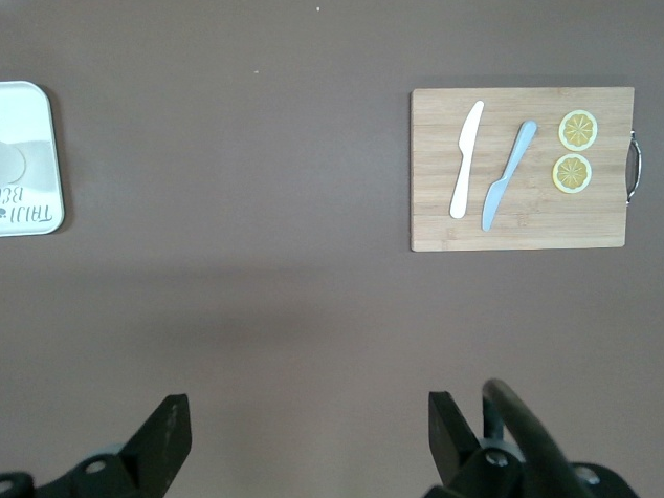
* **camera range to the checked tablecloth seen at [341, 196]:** No checked tablecloth in this image.
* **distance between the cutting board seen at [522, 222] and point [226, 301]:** 18.4 inches.
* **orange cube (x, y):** Not in this picture.
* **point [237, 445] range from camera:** 25.7 inches.
